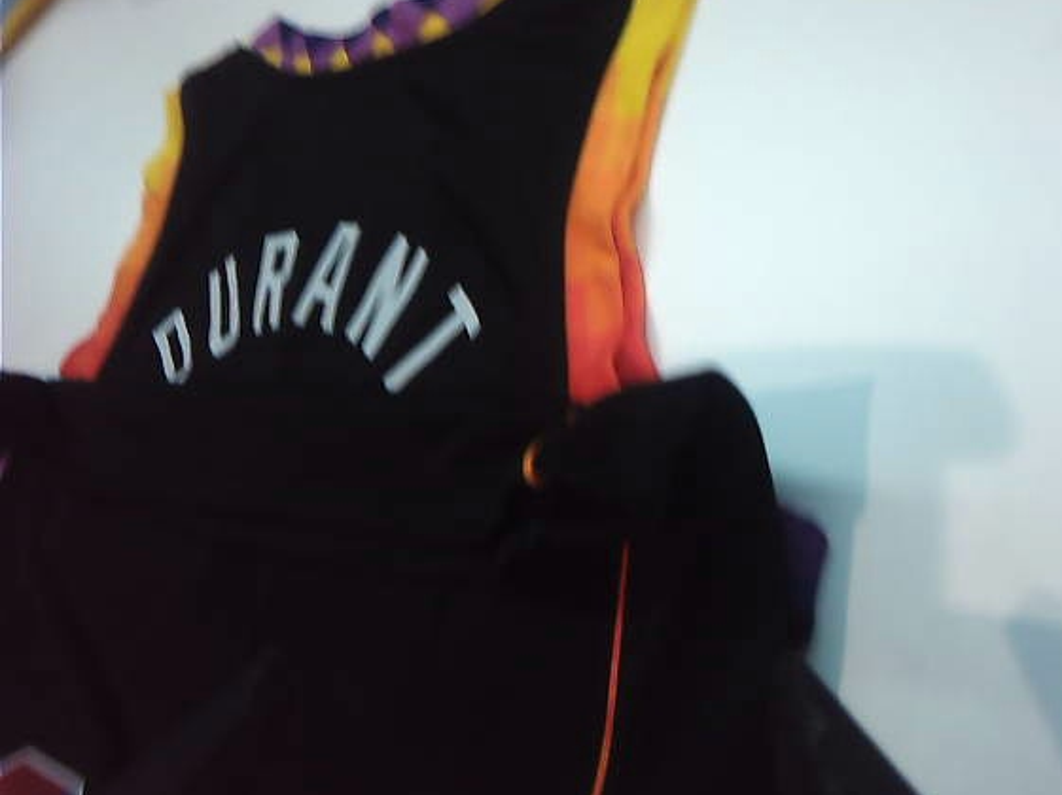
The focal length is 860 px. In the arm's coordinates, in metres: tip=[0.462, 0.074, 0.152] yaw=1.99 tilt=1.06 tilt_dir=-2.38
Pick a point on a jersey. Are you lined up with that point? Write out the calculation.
Jersey: at (360, 154)
Where the gripper would land if lowered straight down: (852, 711)
Offset right in the image ≈ -0.182 m
Offset up in the image ≈ 0.206 m
Image right, in the arm's axes = (cos(yaw), sin(yaw)) = (cos(1.99), sin(1.99)) = (-0.407, 0.913)
Image up, in the arm's axes = (-sin(yaw), cos(yaw)) = (-0.913, -0.407)
Move = offset right · image right + offset up · image up = -0.182 · (-0.407, 0.913) + 0.206 · (-0.913, -0.407) = (-0.114, -0.250) m
New position = tip + move = (0.462, 0.074) + (-0.114, -0.250) = (0.348, -0.176) m
Distance to move = √((-0.114)² + (-0.250)²) = 0.275 m
Lined up (within 0.02 m)? 0.275 ≥ 0.02, so no
